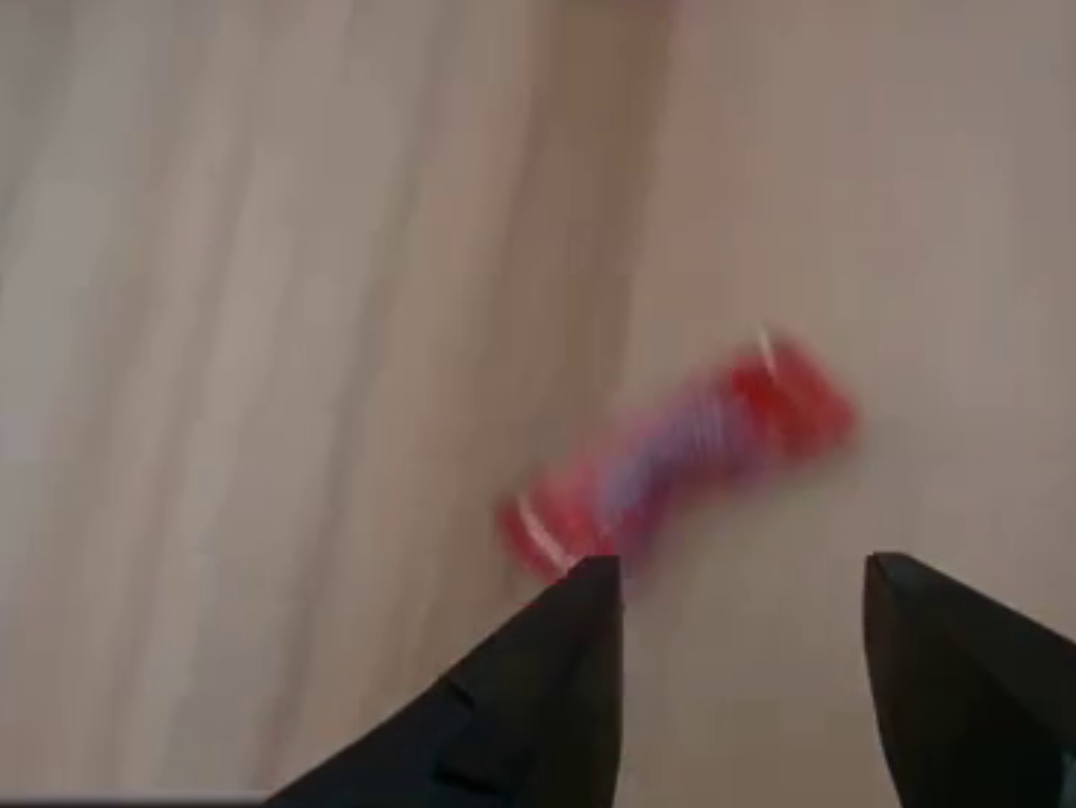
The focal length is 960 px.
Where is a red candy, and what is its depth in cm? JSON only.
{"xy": [759, 415], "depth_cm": 16.6}
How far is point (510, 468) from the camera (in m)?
0.18
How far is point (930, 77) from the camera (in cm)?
18.2
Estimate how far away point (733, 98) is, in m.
0.19
